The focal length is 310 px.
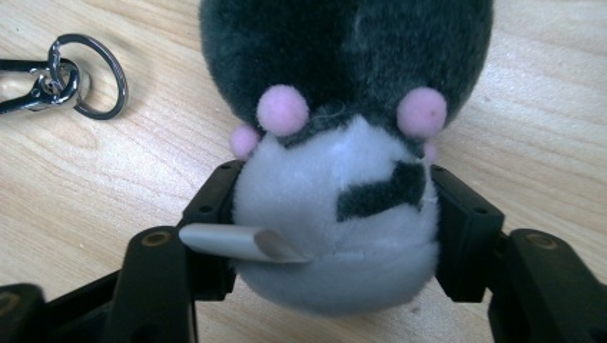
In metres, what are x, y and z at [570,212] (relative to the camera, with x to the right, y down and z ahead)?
(0.089, 0.014, 0.103)

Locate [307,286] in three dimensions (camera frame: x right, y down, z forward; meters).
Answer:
(0.001, 0.026, 0.069)

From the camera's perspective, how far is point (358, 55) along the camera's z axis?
6.2cm

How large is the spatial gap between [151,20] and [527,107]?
134 millimetres

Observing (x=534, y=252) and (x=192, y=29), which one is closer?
(x=534, y=252)

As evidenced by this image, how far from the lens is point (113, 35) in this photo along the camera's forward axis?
114 mm

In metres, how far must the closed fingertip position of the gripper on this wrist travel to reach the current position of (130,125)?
0.078

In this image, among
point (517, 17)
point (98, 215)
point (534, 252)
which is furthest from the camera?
point (98, 215)

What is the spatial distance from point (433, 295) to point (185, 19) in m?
0.133

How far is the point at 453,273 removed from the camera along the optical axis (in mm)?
73

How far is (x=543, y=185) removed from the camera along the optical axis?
0.103m

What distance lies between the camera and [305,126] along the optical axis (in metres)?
0.067

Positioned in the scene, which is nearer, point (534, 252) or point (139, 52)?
point (534, 252)

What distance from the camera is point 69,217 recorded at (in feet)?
0.403

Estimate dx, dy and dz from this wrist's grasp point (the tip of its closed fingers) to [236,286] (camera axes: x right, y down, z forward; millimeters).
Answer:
(-34, 37, 5)

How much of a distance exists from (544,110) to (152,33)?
0.452ft

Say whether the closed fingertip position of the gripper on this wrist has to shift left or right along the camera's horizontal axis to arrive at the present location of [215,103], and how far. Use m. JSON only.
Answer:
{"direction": "left", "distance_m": 0.040}

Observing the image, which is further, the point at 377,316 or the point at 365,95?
the point at 377,316

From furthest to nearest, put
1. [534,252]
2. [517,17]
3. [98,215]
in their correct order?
[98,215] → [517,17] → [534,252]

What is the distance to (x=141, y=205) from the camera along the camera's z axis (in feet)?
0.391

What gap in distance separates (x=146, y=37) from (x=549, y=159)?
14.6 cm

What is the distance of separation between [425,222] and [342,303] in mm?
27

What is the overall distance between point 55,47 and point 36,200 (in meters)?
0.061

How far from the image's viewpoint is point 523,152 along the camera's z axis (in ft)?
0.338

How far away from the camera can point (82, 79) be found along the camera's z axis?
0.112 metres

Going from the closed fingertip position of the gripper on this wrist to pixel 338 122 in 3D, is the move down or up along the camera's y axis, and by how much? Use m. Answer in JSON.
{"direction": "up", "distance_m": 0.017}

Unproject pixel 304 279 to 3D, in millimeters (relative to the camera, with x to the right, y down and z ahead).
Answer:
(0, 24, 69)
